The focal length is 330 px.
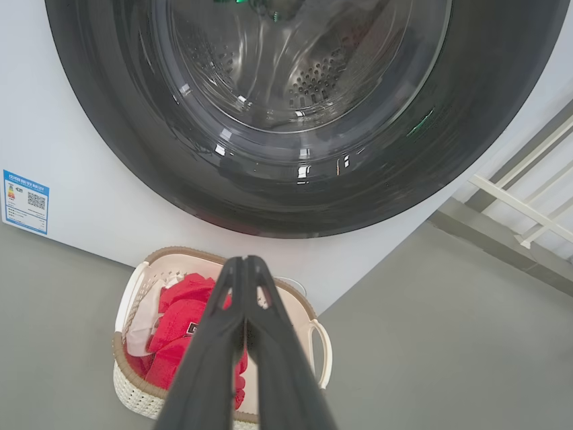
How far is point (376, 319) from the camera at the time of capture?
837 mm

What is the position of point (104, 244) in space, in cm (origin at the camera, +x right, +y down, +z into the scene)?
(-30.3, 5.0, 51.5)

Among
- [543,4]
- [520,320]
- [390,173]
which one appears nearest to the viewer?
[543,4]

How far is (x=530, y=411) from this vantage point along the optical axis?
34.34 inches

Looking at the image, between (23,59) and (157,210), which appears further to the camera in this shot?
(157,210)

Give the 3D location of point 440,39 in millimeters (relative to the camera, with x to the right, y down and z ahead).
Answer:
(151, -174, 340)

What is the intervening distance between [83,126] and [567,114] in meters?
1.663

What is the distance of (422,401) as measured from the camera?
718 millimetres

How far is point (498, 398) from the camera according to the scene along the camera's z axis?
85.2cm

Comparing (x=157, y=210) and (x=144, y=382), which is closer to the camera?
(x=144, y=382)

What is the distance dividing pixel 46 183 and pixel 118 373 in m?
0.295

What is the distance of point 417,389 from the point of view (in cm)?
73.6

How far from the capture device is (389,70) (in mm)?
375

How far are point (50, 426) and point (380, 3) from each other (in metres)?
0.604

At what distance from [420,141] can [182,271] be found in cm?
37.0

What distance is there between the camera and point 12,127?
0.382 m

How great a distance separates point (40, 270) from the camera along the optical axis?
48.2cm

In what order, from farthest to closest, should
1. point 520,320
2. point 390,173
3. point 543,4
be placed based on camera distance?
point 520,320 > point 390,173 > point 543,4

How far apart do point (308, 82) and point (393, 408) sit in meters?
0.621

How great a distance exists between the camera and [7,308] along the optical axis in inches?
16.57

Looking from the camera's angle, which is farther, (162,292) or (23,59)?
(162,292)

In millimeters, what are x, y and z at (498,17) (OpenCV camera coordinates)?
(193, -181, 317)

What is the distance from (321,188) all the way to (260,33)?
0.195 metres
